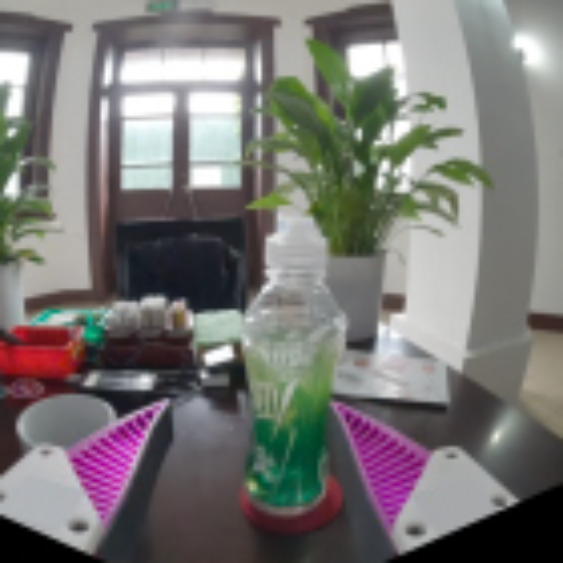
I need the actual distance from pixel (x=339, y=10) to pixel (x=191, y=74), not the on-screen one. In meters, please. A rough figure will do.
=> Approx. 1.7 m.
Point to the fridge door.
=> Fridge door not found.
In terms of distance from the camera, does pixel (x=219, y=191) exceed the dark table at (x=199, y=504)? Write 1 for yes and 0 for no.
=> 1
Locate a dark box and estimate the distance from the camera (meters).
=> (x=142, y=327), 0.5 m
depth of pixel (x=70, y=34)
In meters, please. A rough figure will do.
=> Approx. 2.4 m.
